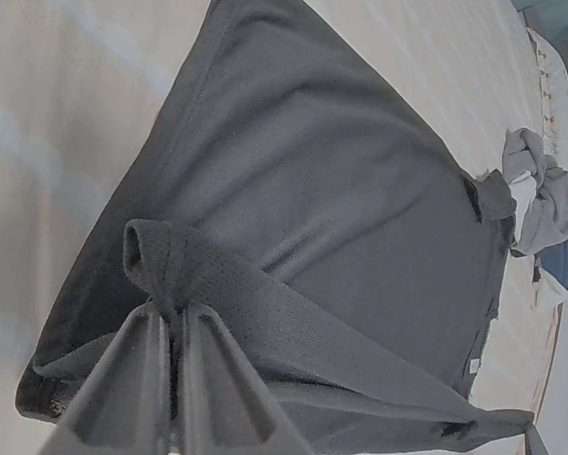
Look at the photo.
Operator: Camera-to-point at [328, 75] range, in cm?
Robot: about 25.0 centimetres
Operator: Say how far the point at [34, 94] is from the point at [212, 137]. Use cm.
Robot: about 9.9 centimetres
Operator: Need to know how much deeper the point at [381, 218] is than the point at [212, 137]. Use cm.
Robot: about 10.8 centimetres
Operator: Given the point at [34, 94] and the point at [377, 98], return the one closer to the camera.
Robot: the point at [34, 94]
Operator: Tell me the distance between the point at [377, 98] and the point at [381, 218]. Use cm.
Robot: about 9.9 centimetres
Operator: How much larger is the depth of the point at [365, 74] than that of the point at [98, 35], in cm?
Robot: about 14.0 centimetres
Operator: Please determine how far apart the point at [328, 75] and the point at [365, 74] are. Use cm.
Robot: about 5.2 centimetres
